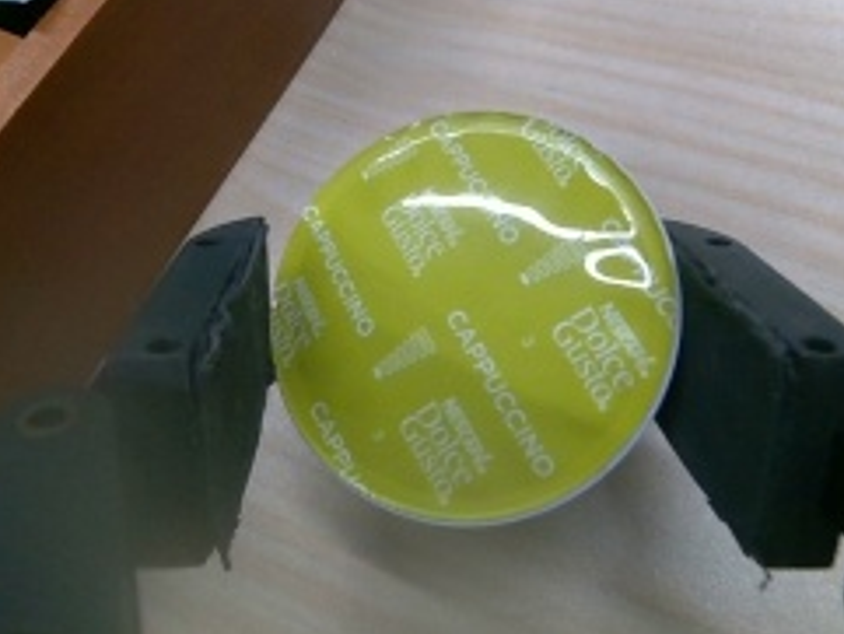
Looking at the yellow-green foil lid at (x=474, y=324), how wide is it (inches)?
I'd say 1.8in.
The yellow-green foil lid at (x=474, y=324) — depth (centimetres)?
Roughly 8.5cm from the viewpoint.
